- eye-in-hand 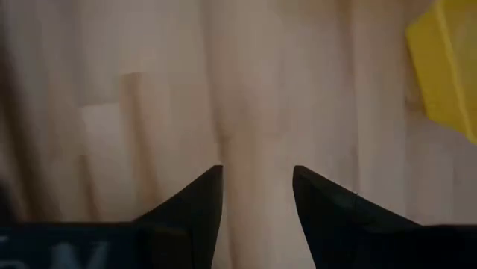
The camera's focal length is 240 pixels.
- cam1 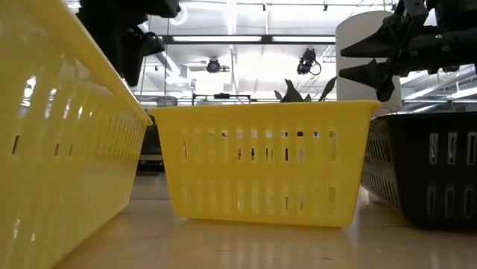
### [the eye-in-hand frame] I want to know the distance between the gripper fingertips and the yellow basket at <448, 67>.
19.1 cm in a straight line.

